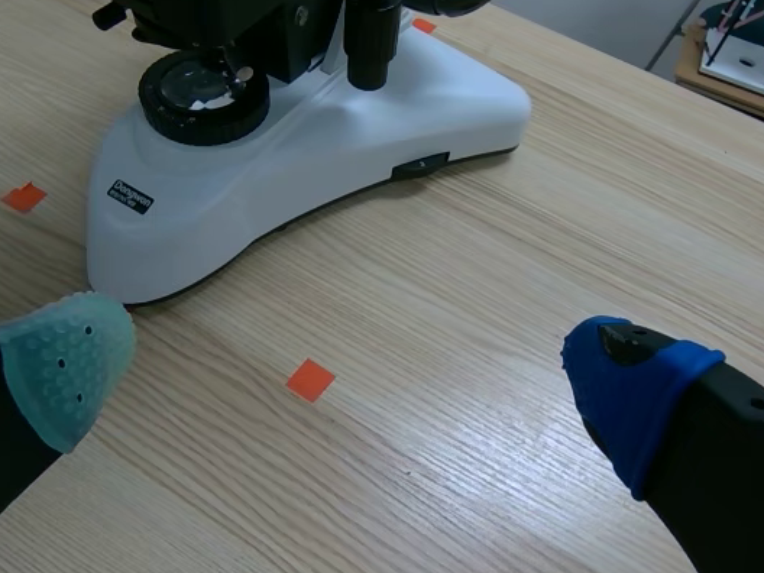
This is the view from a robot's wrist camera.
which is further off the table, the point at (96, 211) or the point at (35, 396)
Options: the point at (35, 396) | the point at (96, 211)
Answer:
the point at (35, 396)
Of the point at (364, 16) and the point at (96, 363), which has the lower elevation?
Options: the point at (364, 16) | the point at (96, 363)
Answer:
the point at (364, 16)
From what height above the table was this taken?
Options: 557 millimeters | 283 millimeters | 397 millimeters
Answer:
283 millimeters
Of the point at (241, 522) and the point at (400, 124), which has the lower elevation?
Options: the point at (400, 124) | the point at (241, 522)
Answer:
the point at (241, 522)
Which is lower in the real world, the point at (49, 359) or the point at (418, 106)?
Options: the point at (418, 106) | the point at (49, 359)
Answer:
the point at (418, 106)
